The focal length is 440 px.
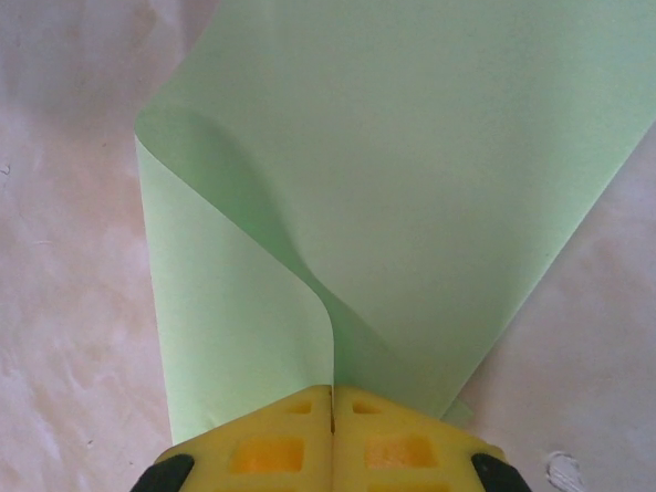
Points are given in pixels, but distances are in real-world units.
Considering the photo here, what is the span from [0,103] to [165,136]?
7.8 centimetres

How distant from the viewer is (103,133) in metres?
0.126

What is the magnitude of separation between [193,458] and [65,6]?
0.464 feet

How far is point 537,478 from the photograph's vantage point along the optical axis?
0.079m

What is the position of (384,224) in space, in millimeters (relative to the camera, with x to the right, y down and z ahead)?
(12, -4, 90)

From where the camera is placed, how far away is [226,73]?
0.108 meters

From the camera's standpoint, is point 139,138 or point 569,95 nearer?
point 569,95

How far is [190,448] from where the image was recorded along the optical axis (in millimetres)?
66

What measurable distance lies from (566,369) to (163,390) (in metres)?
0.096

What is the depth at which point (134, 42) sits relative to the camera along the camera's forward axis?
0.122m

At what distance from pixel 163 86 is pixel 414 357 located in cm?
9.5

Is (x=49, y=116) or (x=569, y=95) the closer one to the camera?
(x=569, y=95)

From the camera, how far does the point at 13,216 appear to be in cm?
14.3

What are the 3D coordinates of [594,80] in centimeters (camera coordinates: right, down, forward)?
(4.7, -2.9, 7.6)

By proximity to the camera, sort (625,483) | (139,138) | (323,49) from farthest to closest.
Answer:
(139,138)
(323,49)
(625,483)

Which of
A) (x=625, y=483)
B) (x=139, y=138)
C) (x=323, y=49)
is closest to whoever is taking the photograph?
(x=625, y=483)

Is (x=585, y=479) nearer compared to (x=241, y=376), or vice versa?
(x=585, y=479)

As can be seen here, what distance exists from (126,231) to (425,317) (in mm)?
85

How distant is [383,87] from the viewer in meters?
0.092

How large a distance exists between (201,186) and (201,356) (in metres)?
0.043

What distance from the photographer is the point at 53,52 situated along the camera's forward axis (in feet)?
0.445

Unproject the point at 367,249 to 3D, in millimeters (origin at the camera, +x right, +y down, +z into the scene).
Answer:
(8, 1, 91)

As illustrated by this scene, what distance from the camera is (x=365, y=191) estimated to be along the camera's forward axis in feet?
0.301
